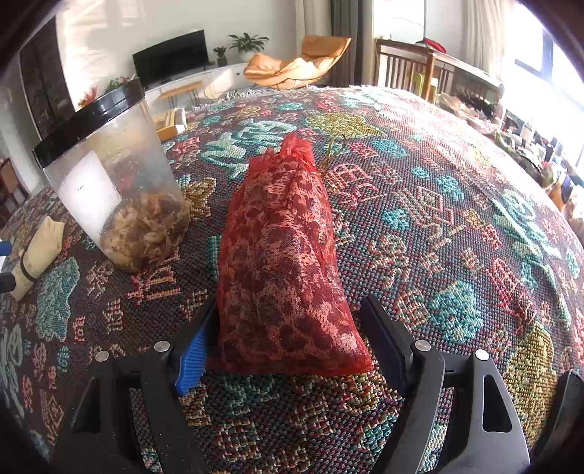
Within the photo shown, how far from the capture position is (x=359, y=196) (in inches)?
6.82

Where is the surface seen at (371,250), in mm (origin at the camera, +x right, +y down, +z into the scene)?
(54, 6, 140)

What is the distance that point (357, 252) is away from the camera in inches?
5.50

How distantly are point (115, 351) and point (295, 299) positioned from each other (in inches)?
5.02

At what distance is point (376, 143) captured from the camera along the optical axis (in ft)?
0.759

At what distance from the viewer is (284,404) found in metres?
0.086

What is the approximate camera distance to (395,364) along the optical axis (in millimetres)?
67

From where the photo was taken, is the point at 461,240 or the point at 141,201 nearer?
the point at 141,201

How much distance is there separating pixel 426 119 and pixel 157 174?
406 mm

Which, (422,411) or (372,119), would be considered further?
(372,119)

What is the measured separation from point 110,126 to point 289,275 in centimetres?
11.3

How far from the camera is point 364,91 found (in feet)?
1.302

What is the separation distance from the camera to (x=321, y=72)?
143.5 cm

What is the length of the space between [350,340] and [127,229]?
0.138m

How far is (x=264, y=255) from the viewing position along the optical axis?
86 mm

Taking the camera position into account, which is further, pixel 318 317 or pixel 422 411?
pixel 318 317

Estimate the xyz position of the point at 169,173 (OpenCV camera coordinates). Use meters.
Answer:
(-0.081, -0.046, 0.132)
